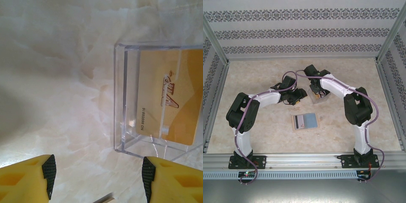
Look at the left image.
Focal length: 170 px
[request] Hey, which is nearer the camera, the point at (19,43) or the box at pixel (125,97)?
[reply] the point at (19,43)
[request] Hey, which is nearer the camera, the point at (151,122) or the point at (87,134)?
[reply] the point at (87,134)
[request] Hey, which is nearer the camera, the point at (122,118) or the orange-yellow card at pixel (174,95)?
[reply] the orange-yellow card at pixel (174,95)
